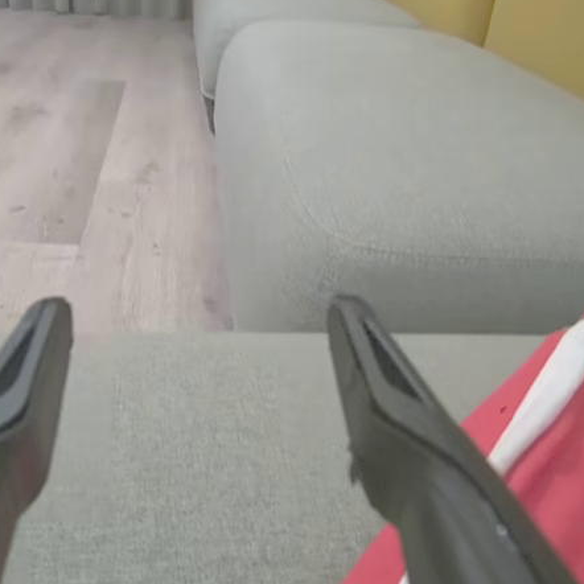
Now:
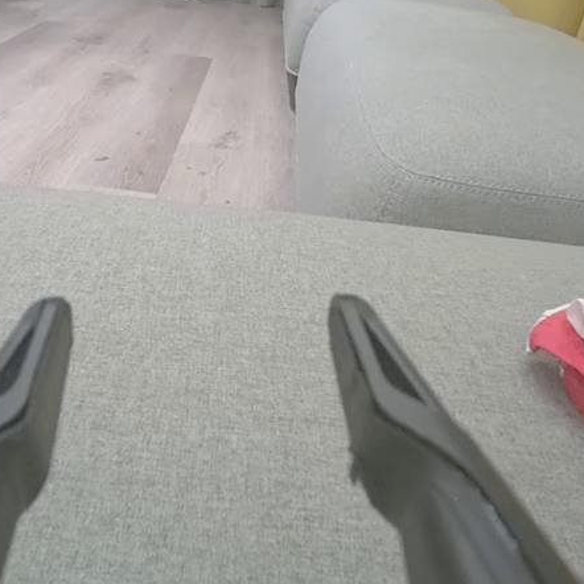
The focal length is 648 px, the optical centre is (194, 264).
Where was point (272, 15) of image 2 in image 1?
[183, 29]
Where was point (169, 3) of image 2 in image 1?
[77, 22]
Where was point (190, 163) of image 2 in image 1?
[112, 204]
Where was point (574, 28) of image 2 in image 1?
[481, 37]
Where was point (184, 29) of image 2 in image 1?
[94, 51]
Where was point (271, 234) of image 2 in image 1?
[204, 393]
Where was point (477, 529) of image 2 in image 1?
on the gripper
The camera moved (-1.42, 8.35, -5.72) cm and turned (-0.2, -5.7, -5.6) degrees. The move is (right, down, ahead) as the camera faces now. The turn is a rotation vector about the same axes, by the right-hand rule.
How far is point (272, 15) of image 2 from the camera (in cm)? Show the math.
Match in image 1: (183, 29)
Lens distortion: small
Without the rotation = (183, 29) rotated by (0.2, 5.7, 5.6) degrees = (271, 28)
Disparity in y = 28 - 15 = 13 px
Pixels from centre = 28 - 264 = -236 px
Depth = (focal length * move down - pixels from centre * move ahead) / disparity = (648 * 8.35 - (-236) * (-5.72)) / 13 = (5410.8 - 1349.92) / 13 = 4060.88 / 13 = 312.4 cm
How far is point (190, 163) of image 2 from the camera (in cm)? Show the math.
Match in image 1: (112, 204)
Lens distortion: small
Without the rotation = (112, 204) rotated by (0.2, 5.7, 5.6) degrees = (183, 198)
Disparity in y = 198 - 163 = 35 px
Pixels from centre = 198 - 264 = -66 px
Depth = (focal length * move down - pixels from centre * move ahead) / disparity = (648 * 8.35 - (-66) * (-5.72)) / 35 = (5410.8 - 377.52) / 35 = 5033.28 / 35 = 143.8 cm
